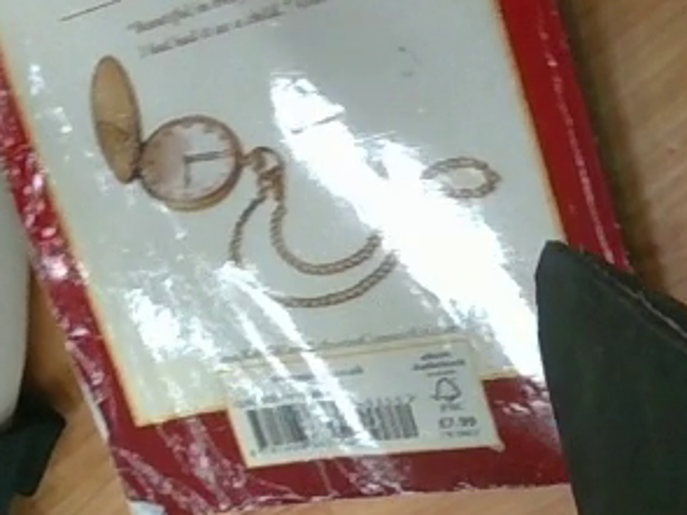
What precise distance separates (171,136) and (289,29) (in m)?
0.04

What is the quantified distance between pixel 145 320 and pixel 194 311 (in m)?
0.01

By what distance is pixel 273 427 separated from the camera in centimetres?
23.5

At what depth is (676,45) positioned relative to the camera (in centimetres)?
18.9

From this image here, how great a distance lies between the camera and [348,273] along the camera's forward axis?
0.700 ft

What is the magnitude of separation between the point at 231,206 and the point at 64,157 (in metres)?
0.04

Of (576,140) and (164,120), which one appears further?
(164,120)

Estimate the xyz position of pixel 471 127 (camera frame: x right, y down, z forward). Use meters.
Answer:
(0.024, -0.025, 0.193)

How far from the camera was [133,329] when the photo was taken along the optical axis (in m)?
0.23

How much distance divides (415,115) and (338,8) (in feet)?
0.08

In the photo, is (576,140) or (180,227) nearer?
(576,140)

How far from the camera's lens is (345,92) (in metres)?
0.20

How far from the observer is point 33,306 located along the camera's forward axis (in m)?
0.27

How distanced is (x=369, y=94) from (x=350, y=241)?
0.105 ft

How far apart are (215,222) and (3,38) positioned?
6.3cm

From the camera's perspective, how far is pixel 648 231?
0.21 metres

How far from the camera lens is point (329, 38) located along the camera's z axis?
19.4cm

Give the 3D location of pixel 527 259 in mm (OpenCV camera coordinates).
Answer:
(35, 0, 200)

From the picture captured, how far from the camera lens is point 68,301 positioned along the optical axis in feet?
0.77

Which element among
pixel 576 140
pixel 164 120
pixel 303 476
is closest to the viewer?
pixel 576 140

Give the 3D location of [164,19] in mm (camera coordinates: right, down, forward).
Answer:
(-38, -50, 204)

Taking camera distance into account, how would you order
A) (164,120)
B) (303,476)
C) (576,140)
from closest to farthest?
1. (576,140)
2. (164,120)
3. (303,476)
